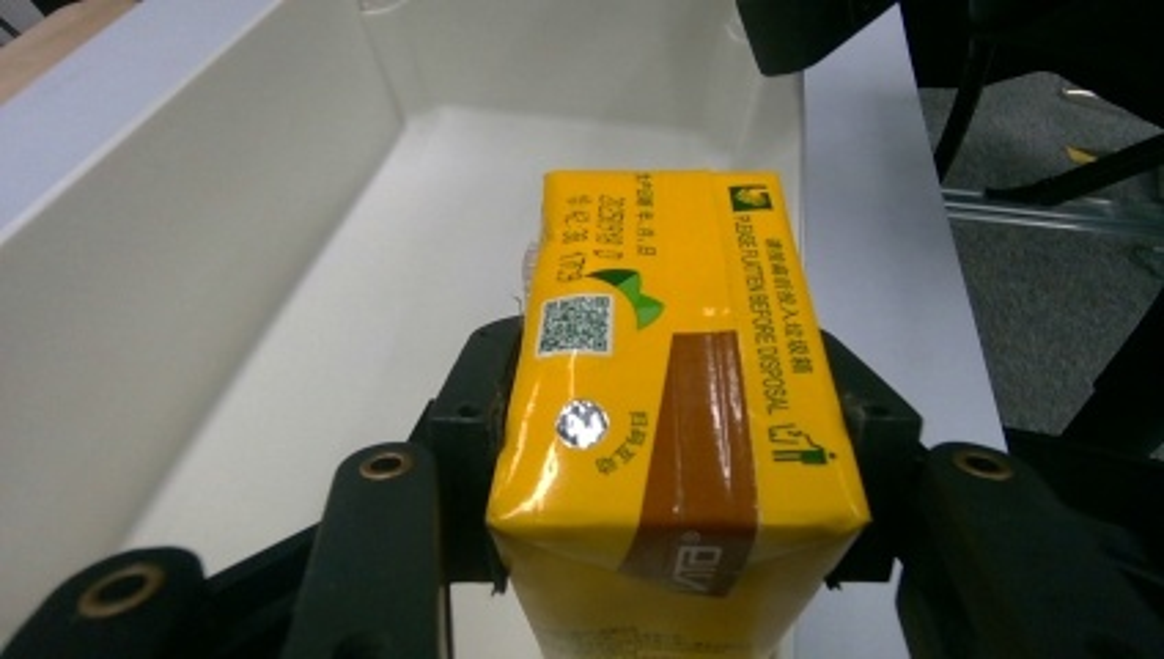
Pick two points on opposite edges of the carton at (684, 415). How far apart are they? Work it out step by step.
Real size ~ 3.5 cm
Edge pixels: (509, 415), (838, 415)
Size in pixels = 838 - 509 = 329 px
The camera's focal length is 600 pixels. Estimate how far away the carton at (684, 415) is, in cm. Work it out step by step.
Distance from the camera = focal length * real size / size in pixels = 600 * 3.5 / 329 = 6.4 cm
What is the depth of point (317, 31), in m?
0.241
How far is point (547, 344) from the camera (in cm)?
7.0
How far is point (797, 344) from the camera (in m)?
0.069
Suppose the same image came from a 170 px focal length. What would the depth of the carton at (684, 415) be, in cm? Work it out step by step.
Distance from the camera = focal length * real size / size in pixels = 170 * 3.5 / 329 = 1.8 cm
